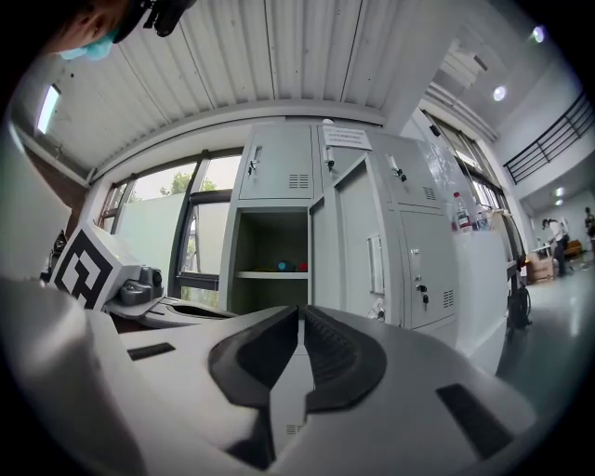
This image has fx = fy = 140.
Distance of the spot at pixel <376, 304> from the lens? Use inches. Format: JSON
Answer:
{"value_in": 7.4}
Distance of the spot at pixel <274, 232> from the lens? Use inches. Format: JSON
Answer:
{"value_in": 31.6}
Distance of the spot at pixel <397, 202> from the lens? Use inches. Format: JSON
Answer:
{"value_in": 17.8}
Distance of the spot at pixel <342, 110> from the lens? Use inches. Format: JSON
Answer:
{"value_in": 44.7}
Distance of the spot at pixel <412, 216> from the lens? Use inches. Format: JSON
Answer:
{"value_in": 17.2}
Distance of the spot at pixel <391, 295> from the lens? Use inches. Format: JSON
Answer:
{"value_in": 6.2}
